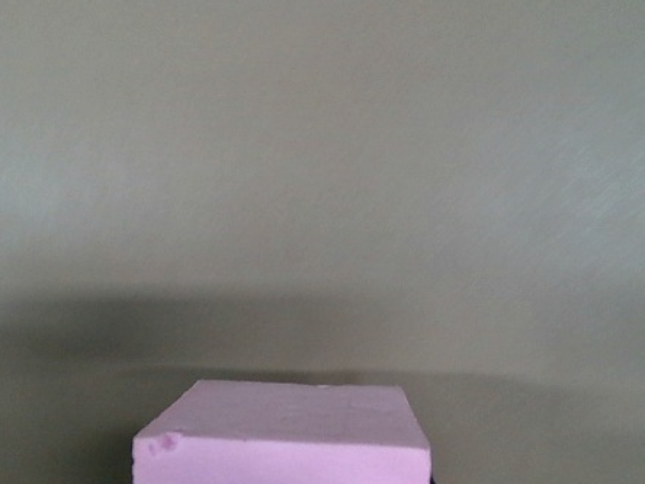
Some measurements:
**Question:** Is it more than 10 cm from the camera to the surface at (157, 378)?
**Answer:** yep

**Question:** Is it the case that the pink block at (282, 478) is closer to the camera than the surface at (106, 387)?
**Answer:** yep

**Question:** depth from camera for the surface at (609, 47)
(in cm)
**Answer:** 22.3 cm

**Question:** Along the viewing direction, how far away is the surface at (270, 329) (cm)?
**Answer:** 23.5 cm

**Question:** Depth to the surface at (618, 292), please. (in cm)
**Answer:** 21.9 cm

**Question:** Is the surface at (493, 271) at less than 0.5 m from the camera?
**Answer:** yep

